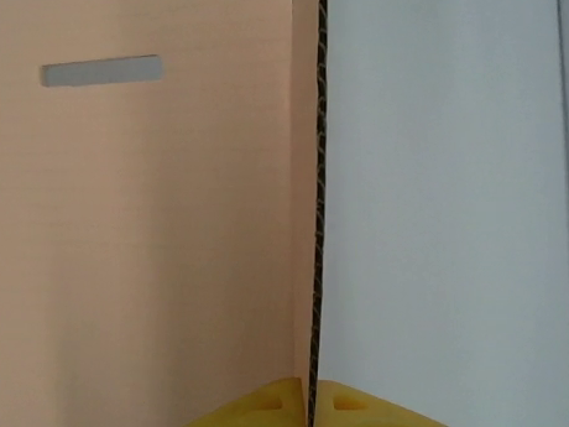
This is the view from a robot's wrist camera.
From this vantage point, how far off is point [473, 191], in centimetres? Approximately 35.8 cm.
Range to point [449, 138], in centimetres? Approximately 34.4 cm.
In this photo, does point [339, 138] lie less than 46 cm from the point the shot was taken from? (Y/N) Y.
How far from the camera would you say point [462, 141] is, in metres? Approximately 0.353 m.
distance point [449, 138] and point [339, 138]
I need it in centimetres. Approximately 11.1 cm.
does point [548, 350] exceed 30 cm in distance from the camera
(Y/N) Y.
